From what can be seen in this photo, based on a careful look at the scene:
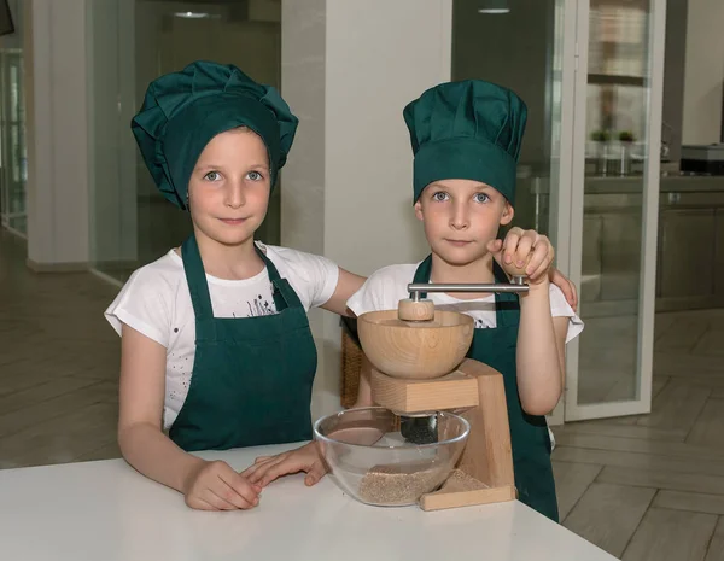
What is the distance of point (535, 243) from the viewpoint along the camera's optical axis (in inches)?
52.7

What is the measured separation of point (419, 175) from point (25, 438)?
2.74 meters

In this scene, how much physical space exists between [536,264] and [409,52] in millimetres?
2090

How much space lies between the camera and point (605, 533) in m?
3.08

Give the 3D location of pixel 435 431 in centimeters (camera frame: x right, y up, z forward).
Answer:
(9, -18, 132)

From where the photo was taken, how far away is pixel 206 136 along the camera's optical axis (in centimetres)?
168

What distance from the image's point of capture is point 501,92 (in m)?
1.58

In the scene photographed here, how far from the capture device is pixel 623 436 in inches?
163

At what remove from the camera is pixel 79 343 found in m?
5.64

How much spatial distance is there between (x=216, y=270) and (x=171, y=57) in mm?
4872

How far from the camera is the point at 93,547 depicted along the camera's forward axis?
1.21 meters

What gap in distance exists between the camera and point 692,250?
23.3 ft

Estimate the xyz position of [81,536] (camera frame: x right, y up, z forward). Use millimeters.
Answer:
(-312, -285, 1249)

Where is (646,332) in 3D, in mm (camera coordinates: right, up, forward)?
(1140, -208, 4504)

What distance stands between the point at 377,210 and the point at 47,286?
192 inches

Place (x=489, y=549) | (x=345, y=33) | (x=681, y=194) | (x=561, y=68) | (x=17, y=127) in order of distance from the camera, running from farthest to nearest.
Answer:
1. (x=17, y=127)
2. (x=681, y=194)
3. (x=561, y=68)
4. (x=345, y=33)
5. (x=489, y=549)

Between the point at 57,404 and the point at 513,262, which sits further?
the point at 57,404

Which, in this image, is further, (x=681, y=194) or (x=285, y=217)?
(x=681, y=194)

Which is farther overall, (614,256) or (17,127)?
(17,127)

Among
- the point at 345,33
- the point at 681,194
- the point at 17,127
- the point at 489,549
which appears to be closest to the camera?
the point at 489,549

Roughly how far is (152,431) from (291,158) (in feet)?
6.30

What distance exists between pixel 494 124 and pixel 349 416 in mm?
482

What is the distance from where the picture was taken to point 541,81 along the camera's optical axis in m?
4.04
